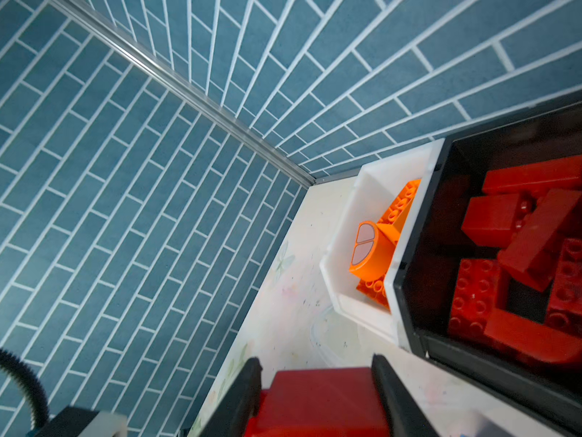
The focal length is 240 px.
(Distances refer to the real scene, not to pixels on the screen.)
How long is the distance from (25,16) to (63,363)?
66.4 centimetres

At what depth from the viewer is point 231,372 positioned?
0.556 meters

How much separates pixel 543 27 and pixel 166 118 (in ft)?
2.235

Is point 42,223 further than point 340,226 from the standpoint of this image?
Yes

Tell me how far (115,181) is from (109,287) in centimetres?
22.9

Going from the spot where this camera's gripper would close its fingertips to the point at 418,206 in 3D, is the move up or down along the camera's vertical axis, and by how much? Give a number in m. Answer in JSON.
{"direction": "up", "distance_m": 0.063}

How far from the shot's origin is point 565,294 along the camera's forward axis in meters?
0.140

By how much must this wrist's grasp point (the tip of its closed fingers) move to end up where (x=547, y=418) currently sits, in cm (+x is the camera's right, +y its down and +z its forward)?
(13.1, 4.8, 2.5)

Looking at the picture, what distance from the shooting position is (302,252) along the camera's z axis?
21.48 inches

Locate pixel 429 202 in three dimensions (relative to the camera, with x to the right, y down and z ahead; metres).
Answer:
(0.120, -0.013, 0.202)

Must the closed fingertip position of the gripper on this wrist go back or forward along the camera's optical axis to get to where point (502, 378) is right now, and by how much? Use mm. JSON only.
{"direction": "forward", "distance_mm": 43}

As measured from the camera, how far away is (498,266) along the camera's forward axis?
0.181 metres

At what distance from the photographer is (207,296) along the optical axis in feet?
2.209

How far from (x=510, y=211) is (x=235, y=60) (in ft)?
1.485

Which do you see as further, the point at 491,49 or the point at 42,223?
the point at 42,223

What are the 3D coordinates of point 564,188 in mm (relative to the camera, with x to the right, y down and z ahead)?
(203, -21, 166)

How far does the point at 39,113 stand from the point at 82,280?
0.330 meters

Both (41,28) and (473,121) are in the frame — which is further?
(41,28)

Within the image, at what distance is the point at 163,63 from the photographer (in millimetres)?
599

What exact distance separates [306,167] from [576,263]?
59.2 centimetres

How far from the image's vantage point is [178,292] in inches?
25.51

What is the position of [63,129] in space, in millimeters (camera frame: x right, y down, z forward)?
(-474, -174, 564)

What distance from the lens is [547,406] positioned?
11.8 cm

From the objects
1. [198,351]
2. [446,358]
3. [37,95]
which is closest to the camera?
[446,358]

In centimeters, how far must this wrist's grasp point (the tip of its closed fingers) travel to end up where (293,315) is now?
37.8

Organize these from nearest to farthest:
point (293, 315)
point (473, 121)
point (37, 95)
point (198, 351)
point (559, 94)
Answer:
point (559, 94) < point (473, 121) < point (293, 315) < point (37, 95) < point (198, 351)

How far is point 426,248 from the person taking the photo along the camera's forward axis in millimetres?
198
